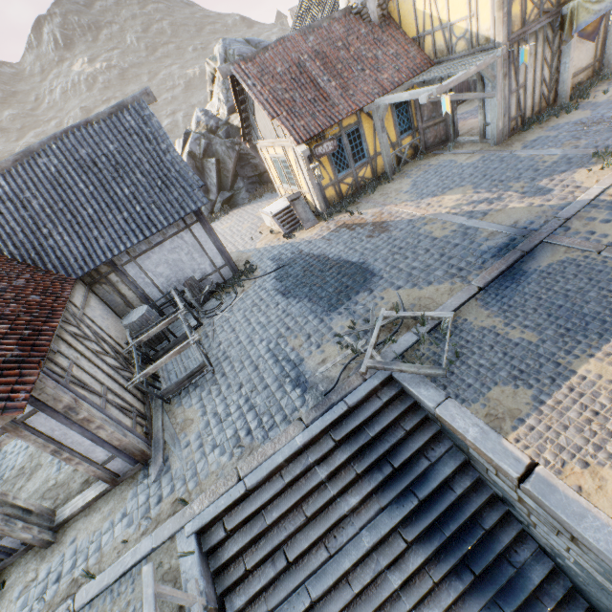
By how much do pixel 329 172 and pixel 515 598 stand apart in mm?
12301

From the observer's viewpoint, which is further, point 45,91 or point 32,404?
point 45,91

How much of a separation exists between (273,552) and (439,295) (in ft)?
19.2

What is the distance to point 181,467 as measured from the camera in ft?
20.1

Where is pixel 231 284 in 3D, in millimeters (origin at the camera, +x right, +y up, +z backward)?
(-2630, 764, -10859)

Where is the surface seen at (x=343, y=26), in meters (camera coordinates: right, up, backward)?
(1.44, 10.69, -11.70)

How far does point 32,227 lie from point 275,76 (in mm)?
9221

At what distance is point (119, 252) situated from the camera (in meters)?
8.63

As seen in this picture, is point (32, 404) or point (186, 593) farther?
point (32, 404)

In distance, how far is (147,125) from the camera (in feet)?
30.5

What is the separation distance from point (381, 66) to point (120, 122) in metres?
9.42

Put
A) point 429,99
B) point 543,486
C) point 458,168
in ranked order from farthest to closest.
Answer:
point 458,168 > point 429,99 > point 543,486

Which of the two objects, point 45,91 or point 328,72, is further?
point 45,91

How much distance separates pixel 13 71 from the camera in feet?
247

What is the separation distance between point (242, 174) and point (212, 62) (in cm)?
600

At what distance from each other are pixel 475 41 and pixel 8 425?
15829 mm

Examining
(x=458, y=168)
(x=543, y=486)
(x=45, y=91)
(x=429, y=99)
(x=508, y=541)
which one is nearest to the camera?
(x=543, y=486)

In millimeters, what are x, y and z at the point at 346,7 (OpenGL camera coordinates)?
(1555, 11436, -11711)

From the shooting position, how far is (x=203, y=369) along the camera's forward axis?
786 centimetres

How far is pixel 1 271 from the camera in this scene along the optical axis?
7.53m

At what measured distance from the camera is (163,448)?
6570 millimetres

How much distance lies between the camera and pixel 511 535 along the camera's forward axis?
4.94 metres

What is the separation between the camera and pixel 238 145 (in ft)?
58.9
